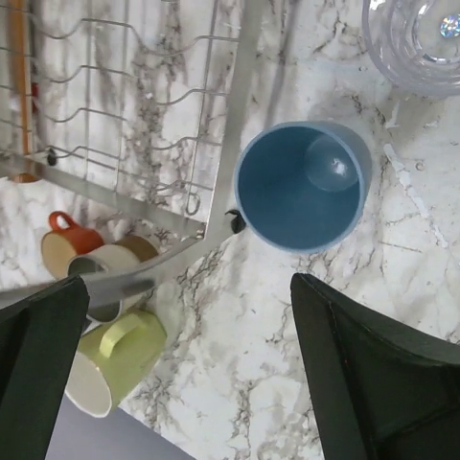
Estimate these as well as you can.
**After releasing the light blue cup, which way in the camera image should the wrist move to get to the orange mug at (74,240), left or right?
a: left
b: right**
a

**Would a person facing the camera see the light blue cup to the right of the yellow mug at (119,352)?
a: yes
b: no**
b

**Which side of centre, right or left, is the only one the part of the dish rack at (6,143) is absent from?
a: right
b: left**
a

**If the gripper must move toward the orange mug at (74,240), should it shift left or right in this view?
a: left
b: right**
a

